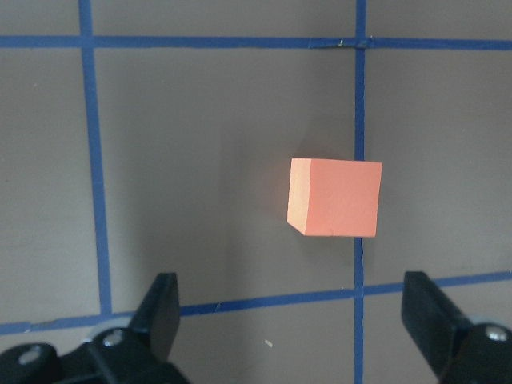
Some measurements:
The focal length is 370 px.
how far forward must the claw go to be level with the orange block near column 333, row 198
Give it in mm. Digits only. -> 144
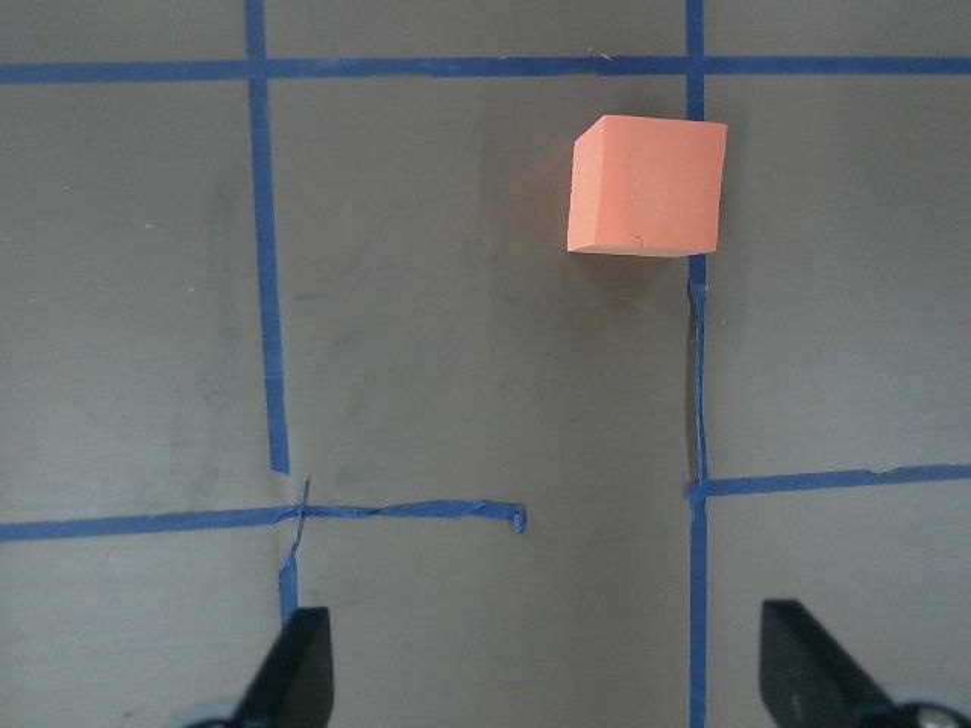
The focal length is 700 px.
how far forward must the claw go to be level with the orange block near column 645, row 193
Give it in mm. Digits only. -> 182
